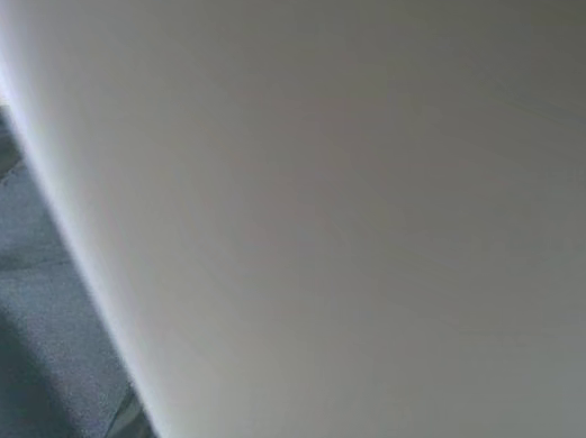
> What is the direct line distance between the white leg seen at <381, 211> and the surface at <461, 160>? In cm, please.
0.9
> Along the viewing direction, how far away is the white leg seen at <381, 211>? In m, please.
0.045
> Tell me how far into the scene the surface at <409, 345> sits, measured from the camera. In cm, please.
5.2
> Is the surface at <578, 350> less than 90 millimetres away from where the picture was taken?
Yes.
